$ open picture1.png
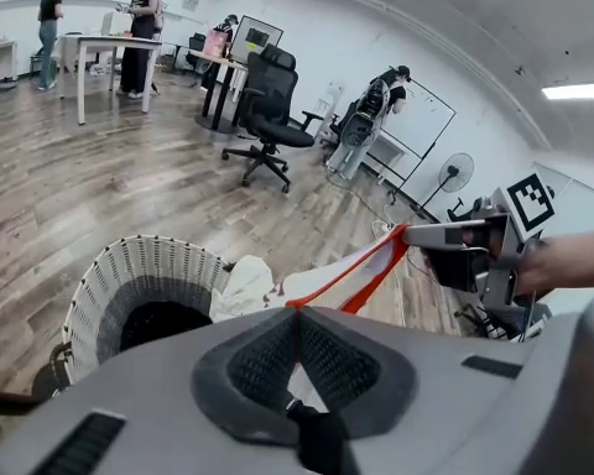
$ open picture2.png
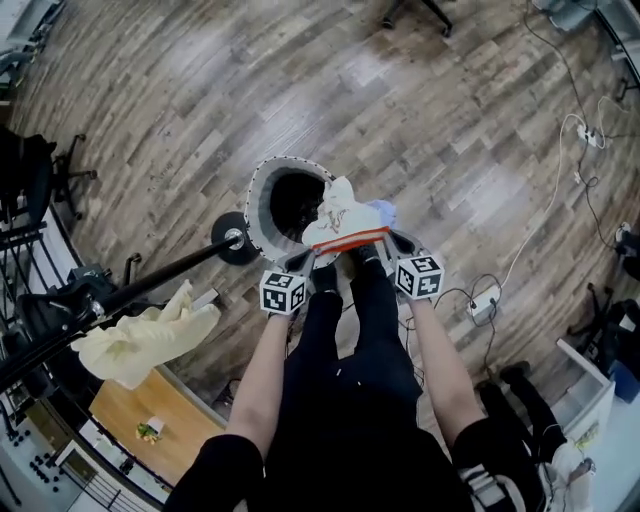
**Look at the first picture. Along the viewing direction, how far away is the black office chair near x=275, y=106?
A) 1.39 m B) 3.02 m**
A) 1.39 m

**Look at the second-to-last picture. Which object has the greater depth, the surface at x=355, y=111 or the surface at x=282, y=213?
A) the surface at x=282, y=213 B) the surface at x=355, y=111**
B) the surface at x=355, y=111

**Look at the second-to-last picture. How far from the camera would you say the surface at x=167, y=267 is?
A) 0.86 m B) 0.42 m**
B) 0.42 m

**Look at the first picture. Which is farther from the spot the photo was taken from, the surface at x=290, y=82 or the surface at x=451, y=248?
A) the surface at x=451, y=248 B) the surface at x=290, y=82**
B) the surface at x=290, y=82

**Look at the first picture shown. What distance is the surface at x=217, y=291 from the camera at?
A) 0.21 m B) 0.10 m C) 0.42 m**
C) 0.42 m

